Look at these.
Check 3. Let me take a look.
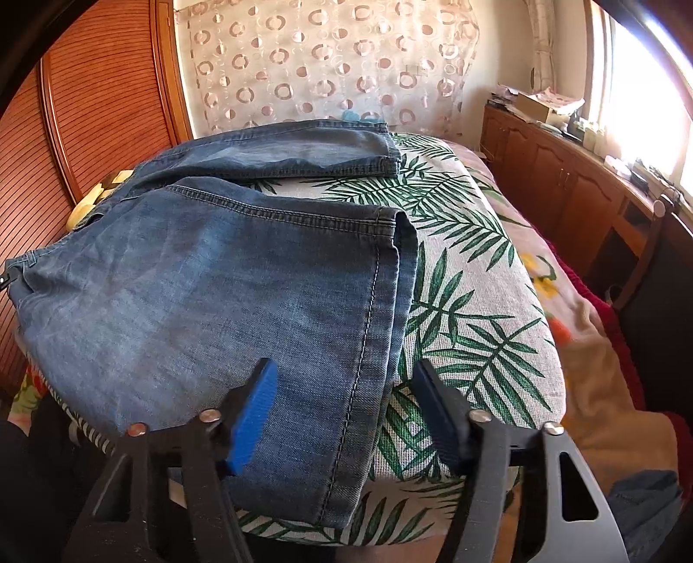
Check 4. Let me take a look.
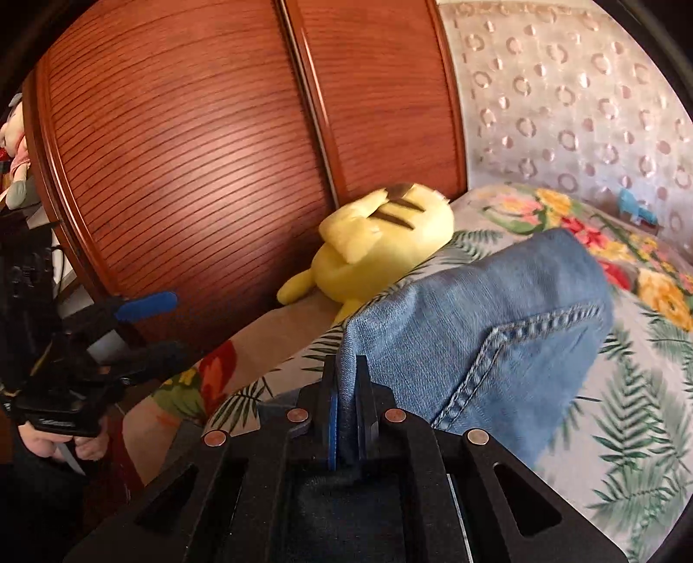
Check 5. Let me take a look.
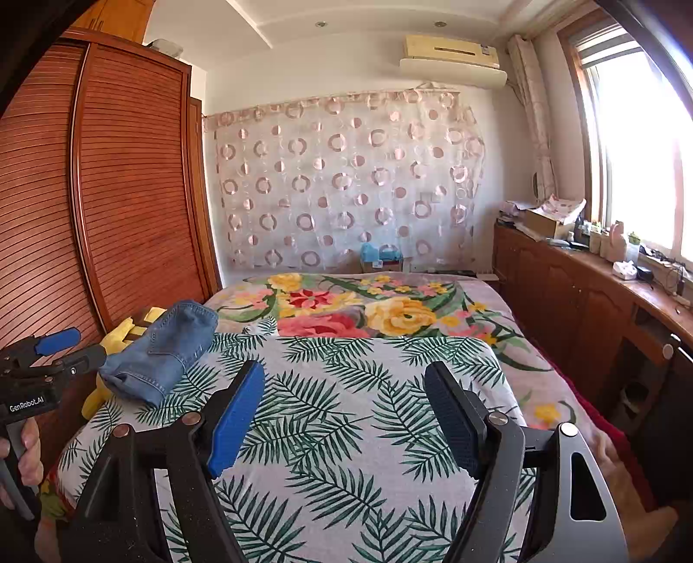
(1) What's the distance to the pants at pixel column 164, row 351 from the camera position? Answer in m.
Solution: 0.417 m
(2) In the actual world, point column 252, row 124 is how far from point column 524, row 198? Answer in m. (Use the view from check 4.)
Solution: 1.047 m
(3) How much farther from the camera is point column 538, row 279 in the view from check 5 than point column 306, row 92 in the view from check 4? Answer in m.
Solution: 0.763 m
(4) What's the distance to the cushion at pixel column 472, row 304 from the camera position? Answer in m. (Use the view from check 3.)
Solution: 0.126 m
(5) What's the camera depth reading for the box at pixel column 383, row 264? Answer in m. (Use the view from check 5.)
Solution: 1.947 m
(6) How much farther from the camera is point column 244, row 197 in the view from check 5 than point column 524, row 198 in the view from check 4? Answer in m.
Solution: 1.095 m
